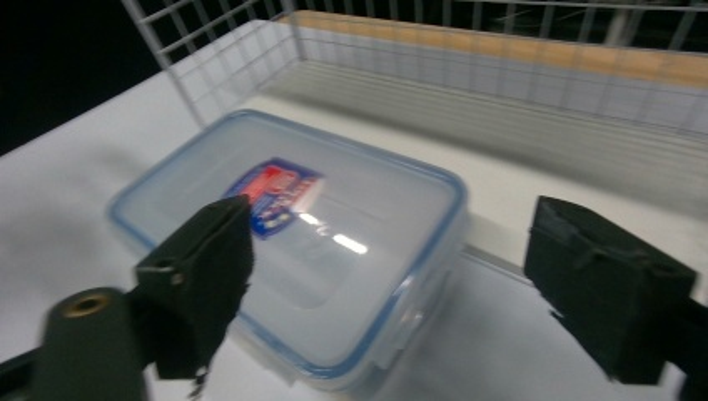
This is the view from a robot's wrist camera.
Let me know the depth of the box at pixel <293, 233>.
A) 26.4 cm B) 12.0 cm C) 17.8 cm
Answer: C) 17.8 cm
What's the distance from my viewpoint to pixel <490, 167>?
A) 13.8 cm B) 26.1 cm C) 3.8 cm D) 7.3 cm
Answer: B) 26.1 cm
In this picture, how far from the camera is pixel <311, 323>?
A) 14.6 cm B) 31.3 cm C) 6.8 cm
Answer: A) 14.6 cm
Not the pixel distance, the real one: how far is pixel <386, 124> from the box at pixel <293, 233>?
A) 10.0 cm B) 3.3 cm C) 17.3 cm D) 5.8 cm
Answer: C) 17.3 cm
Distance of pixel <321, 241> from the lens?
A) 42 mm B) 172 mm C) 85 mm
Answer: B) 172 mm
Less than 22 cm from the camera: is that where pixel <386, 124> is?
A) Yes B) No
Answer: B) No
